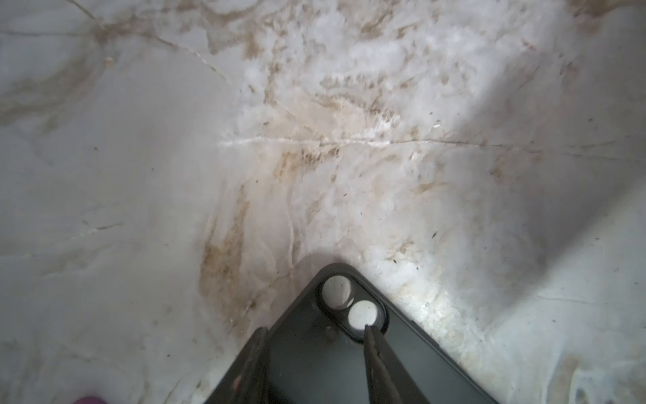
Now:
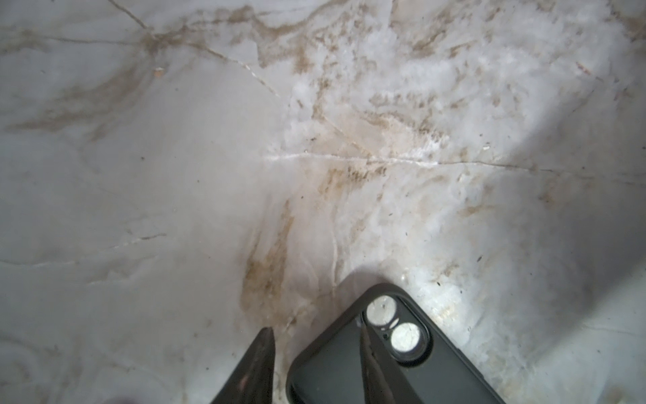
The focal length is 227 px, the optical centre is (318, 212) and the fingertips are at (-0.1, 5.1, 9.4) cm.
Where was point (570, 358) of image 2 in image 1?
[527, 329]
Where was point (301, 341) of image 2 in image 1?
[261, 324]
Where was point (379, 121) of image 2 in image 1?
[330, 103]
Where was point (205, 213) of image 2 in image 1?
[161, 201]
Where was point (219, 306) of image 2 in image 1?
[178, 293]
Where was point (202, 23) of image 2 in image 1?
[151, 11]
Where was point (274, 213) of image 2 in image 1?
[229, 198]
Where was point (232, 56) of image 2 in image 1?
[182, 44]
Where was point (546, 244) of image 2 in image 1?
[499, 218]
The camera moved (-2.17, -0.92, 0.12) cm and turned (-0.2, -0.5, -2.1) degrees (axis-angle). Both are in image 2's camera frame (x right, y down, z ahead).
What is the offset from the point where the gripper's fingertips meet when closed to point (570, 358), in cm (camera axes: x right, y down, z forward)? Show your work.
Same point in image 1: (527, 329)
Lens distortion: small
Without the rotation = (527, 329) rotated by (0.2, 0.5, 2.1) degrees = (526, 337)
Disparity in x = 526 - 570 = -44 px
Pixels from centre = 526 - 318 = 208 px
Depth = (focal length · move right - pixels from centre · move ahead) / disparity = (227 · (-2.17) - 208 · 0.12) / (-44) = (-492.59 - 24.96) / (-44) = -517.55 / (-44) = 11.8 cm
Right of the camera ≈ 13.2 cm
Down from the camera ≈ 7.1 cm
Offset = (right, down, depth) - fingertips = (13.2, 7.1, 11.8) - (-0.1, 5.1, 9.4) = (13.3, 2.0, 2.4) cm
Would the fingertips close on that exact spot? no
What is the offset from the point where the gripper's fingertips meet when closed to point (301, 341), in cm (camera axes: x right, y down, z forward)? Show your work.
Same point in image 1: (261, 324)
Lens distortion: small
Without the rotation = (261, 324) rotated by (0.2, 0.5, 2.1) degrees = (259, 321)
Disparity in x = 259 - 301 = -42 px
Pixels from centre = 259 - 318 = -59 px
Depth = (focal length · move right - pixels from centre · move ahead) / disparity = (227 · (-2.17) - (-59) · 0.12) / (-42) = (-492.59 - (-7.08)) / (-42) = -485.51 / (-42) = 11.6 cm
Right of the camera ≈ -0.8 cm
Down from the camera ≈ 6.1 cm
Offset = (right, down, depth) - fingertips = (-0.8, 6.1, 11.6) - (-0.1, 5.1, 9.4) = (-0.7, 1.0, 2.2) cm
Would the fingertips close on that exact spot? no
